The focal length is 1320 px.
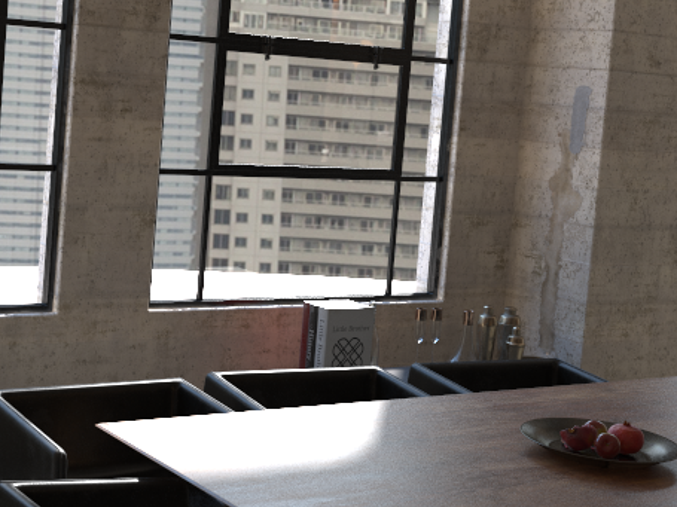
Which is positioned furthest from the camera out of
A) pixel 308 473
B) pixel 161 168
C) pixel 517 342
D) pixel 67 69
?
pixel 517 342

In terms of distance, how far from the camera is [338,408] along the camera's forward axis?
13.3 feet

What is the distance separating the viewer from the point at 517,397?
4.43 m

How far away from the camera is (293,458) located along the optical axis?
3.48 metres

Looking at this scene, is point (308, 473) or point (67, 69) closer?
point (308, 473)

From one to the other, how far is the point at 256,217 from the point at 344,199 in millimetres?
534

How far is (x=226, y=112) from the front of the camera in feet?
20.4

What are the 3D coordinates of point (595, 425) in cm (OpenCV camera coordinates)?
(72, 48, 387)

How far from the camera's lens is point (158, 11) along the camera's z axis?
583 cm

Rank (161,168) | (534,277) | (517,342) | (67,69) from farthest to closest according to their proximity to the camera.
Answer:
(534,277) → (517,342) → (161,168) → (67,69)

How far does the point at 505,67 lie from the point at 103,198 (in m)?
2.47

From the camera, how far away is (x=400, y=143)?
6.87m

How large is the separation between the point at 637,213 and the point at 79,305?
300 centimetres

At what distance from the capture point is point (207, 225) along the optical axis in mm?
6238

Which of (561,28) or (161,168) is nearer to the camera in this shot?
(161,168)

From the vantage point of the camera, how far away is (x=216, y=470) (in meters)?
3.30

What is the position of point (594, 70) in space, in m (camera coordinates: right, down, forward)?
(1.30, -0.94, 6.86)

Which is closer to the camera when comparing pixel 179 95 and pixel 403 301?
pixel 179 95

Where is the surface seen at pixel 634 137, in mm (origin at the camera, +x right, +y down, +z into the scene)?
(1516, -604, 6968)

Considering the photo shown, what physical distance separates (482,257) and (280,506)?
4300 mm

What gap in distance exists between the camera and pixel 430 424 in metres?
3.97

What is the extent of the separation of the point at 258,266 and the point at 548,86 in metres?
1.89

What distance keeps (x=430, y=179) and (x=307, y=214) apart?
2.62ft
